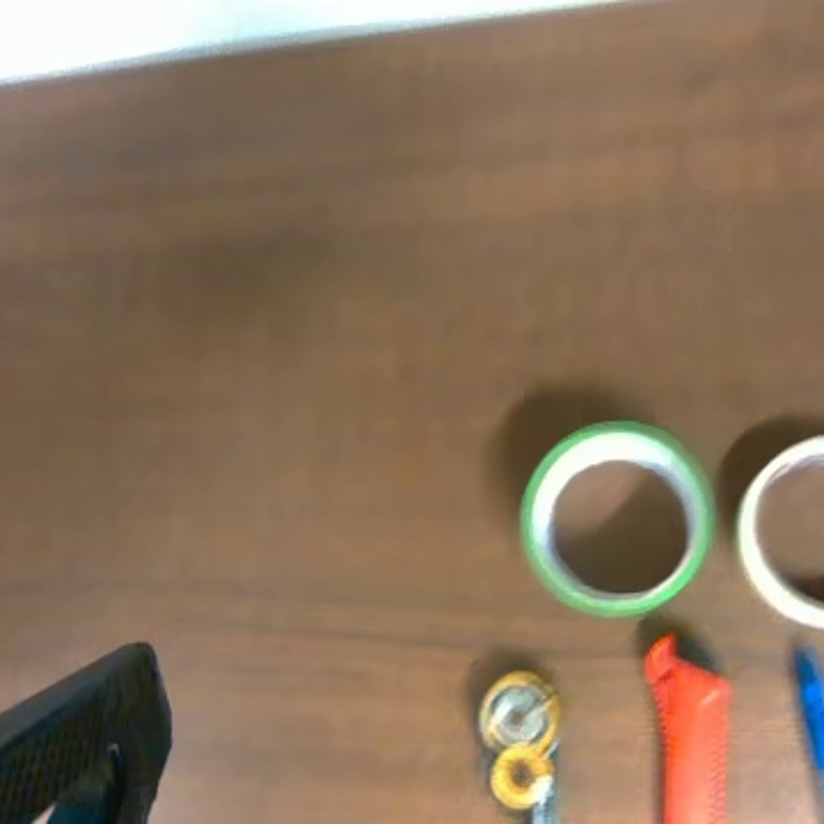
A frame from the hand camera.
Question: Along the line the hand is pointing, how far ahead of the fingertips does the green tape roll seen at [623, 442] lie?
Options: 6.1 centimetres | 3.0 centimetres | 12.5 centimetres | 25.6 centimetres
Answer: 25.6 centimetres

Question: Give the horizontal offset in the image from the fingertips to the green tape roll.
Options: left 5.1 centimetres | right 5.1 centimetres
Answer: right 5.1 centimetres

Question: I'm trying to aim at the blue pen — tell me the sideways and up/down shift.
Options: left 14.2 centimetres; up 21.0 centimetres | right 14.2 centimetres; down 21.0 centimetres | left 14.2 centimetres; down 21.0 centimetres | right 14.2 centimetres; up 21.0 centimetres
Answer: right 14.2 centimetres; down 21.0 centimetres

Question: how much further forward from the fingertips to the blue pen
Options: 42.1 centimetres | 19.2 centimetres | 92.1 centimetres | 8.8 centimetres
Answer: 19.2 centimetres

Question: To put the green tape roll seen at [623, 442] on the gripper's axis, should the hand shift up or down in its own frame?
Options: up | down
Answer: down

